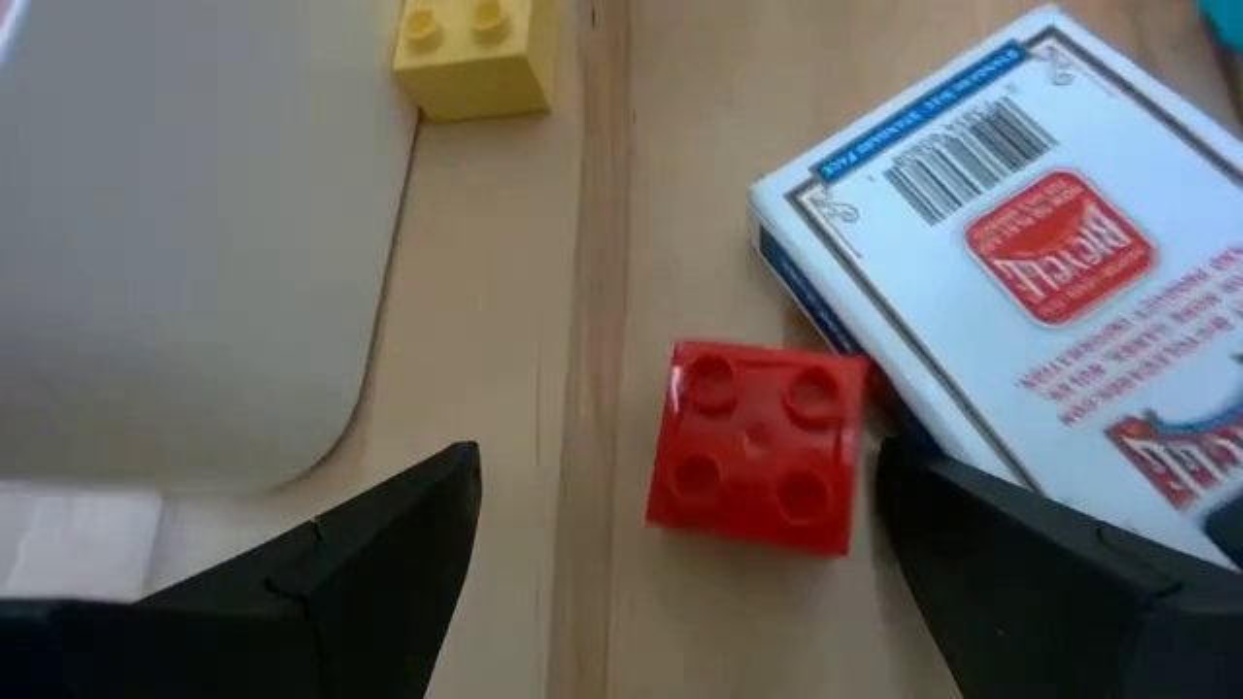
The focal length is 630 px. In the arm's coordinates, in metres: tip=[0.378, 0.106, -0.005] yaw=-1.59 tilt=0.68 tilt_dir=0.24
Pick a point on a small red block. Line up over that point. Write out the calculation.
Small red block: pixel (756, 447)
Where the gripper would land: (685, 464)
Error right in the image ≈ 0.012 m
Error up in the image ≈ 0.001 m
Image right, in the arm's axes = (cos(yaw), sin(yaw)) = (cos(-1.59), sin(-1.59)) = (-0.019, -1.000)
Image up, in the arm's axes = (-sin(yaw), cos(yaw)) = (1.000, -0.019)
Move = error right · image right + error up · image up = 0.012 · (-0.019, -1.000) + 0.001 · (1.000, -0.019) = (0.001, -0.012) m
New position = tip + move = (0.378, 0.106) + (0.001, -0.012) = (0.379, 0.094) m
Length of the move = √(0.001² + (-0.012)²) = 0.012 m
Lined up already (within 0.02 m)? 0.012 < 0.02, so yes
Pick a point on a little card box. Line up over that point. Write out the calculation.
Little card box: pixel (1010, 253)
Where the gripper would land: (685, 464)
Error right in the image ≈ 0.055 m
Error up in the image ≈ 0.031 m
Image right, in the arm's axes = (cos(yaw), sin(yaw)) = (cos(-1.59), sin(-1.59)) = (-0.019, -1.000)
Image up, in the arm's axes = (-sin(yaw), cos(yaw)) = (1.000, -0.019)
Move = error right · image right + error up · image up = 0.055 · (-0.019, -1.000) + 0.031 · (1.000, -0.019) = (0.030, -0.056) m
New position = tip + move = (0.378, 0.106) + (0.030, -0.056) = (0.408, 0.050) m
Length of the move = √(0.030² + (-0.056)²) = 0.064 m
Lined up already (within 0.02 m)? 0.064 ≥ 0.02, so no
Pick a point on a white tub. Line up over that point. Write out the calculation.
White tub: pixel (175, 214)
Where the gripper would land: (685, 464)
Error right in the image ≈ -0.070 m
Error up in the image ≈ 0.034 m
Image right, in the arm's axes = (cos(yaw), sin(yaw)) = (cos(-1.59), sin(-1.59)) = (-0.019, -1.000)
Image up, in the arm's axes = (-sin(yaw), cos(yaw)) = (1.000, -0.019)
Move = error right · image right + error up · image up = -0.070 · (-0.019, -1.000) + 0.034 · (1.000, -0.019) = (0.035, 0.069) m
New position = tip + move = (0.378, 0.106) + (0.035, 0.069) = (0.413, 0.175) m
Length of the move = √(0.035² + 0.069²) = 0.077 m
Lined up already (within 0.02 m)? 0.077 ≥ 0.02, so no
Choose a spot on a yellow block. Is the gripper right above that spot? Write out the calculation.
Yellow block: pixel (476, 45)
Where the gripper would land: (685, 464)
Error right in the image ≈ -0.042 m
Error up in the image ≈ 0.092 m
Image right, in the arm's axes = (cos(yaw), sin(yaw)) = (cos(-1.59), sin(-1.59)) = (-0.019, -1.000)
Image up, in the arm's axes = (-sin(yaw), cos(yaw)) = (1.000, -0.019)
Move = error right · image right + error up · image up = -0.042 · (-0.019, -1.000) + 0.092 · (1.000, -0.019) = (0.093, 0.040) m
New position = tip + move = (0.378, 0.106) + (0.093, 0.040) = (0.471, 0.146) m
Length of the move = √(0.093² + 0.040²) = 0.101 m
Lined up (within 0.02 m)? 0.101 ≥ 0.02, so no
